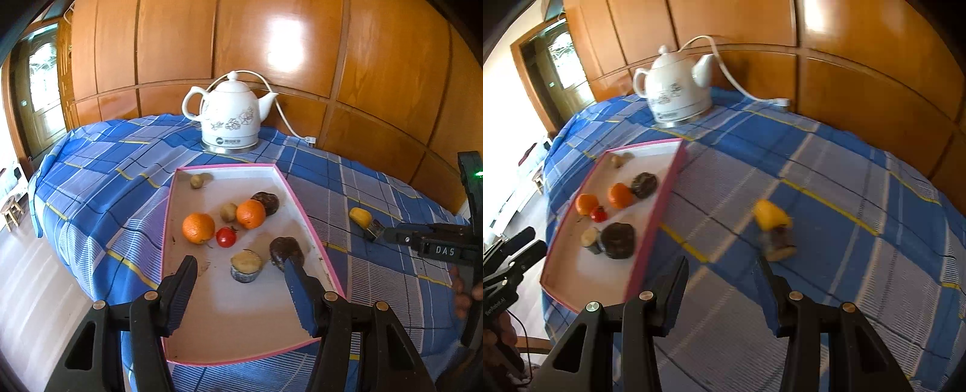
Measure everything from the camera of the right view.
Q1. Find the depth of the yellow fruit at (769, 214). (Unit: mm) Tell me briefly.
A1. Relative to the camera, the yellow fruit at (769, 214) sits at a depth of 199 millimetres.

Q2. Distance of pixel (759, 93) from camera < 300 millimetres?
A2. no

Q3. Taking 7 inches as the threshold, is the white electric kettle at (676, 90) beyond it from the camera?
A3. yes

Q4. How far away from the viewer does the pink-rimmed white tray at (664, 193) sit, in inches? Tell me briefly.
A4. In camera coordinates, the pink-rimmed white tray at (664, 193) has a depth of 9.5 inches.

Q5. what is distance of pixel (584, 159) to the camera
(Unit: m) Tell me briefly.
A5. Along the camera's viewing axis, pixel (584, 159) is 0.388 metres out.

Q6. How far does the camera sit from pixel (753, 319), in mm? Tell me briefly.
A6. Relative to the camera, pixel (753, 319) sits at a depth of 161 millimetres.

